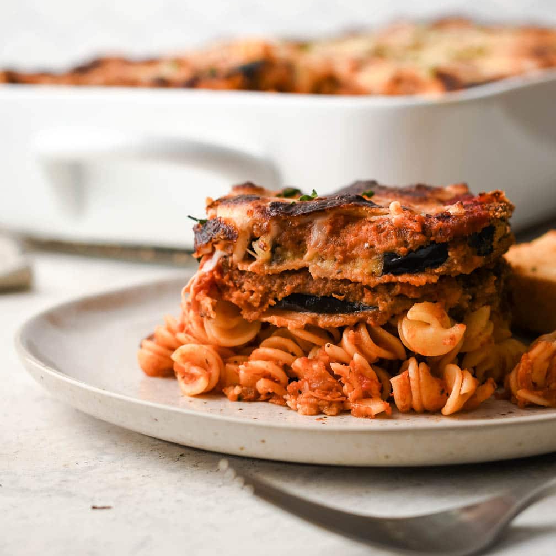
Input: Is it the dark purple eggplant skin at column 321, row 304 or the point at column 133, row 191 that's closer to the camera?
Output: Closer: the dark purple eggplant skin at column 321, row 304
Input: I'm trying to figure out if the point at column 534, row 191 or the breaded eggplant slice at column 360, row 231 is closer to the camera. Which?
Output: The breaded eggplant slice at column 360, row 231, it seems.
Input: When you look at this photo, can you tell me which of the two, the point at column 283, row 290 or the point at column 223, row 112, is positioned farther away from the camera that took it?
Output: The point at column 223, row 112 lies farther out.
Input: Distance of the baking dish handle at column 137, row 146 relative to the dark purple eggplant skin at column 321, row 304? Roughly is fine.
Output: About 21 centimeters, straight-line.
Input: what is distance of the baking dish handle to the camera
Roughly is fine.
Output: 67 centimeters.
